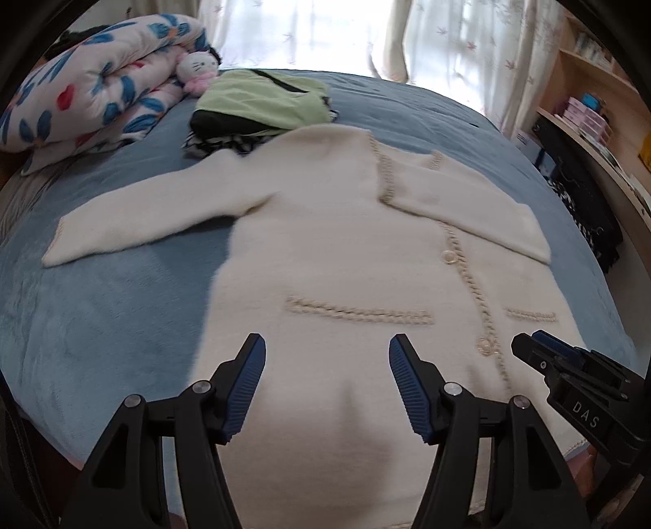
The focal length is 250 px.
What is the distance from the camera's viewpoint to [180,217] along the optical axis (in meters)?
0.280

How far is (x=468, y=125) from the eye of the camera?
2.336 feet

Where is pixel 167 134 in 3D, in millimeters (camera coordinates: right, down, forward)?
(-387, -353, 457)

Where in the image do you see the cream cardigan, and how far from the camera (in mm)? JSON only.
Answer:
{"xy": [346, 261], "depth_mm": 272}

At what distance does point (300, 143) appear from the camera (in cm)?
40.1

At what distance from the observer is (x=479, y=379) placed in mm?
195

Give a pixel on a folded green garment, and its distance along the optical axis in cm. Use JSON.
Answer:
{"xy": [261, 100], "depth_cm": 39.7}

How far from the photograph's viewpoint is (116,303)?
207 millimetres

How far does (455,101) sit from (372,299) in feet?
4.264

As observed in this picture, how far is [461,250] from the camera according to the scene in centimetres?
31.2

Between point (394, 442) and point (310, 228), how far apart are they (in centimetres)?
24.2

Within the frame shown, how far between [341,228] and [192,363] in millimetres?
223

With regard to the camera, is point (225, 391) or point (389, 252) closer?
point (225, 391)

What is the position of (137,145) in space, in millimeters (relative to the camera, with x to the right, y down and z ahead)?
(-460, -325, 428)

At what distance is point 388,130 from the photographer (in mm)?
546

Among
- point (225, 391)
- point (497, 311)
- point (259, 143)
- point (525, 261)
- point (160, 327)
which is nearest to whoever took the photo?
point (225, 391)

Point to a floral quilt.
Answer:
(94, 77)

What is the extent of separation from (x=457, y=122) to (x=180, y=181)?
36.25 inches

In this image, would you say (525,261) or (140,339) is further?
(525,261)

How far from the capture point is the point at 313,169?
14.87 inches

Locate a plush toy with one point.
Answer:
[197, 69]
